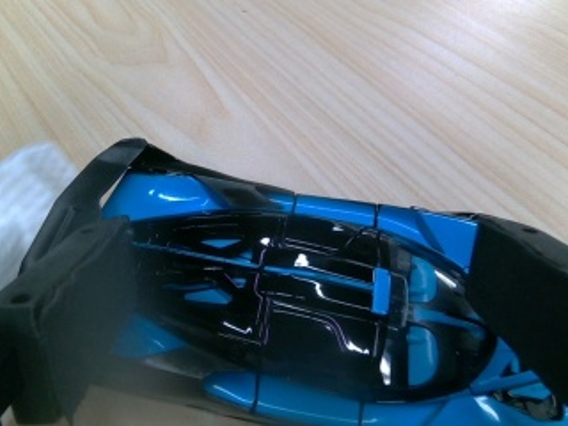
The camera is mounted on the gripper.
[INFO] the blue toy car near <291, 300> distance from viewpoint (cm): 9
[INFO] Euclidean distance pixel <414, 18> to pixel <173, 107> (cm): 14
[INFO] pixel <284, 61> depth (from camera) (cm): 19
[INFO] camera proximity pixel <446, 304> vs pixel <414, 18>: pixel <446, 304>
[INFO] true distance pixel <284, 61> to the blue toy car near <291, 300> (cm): 13
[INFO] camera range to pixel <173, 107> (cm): 17
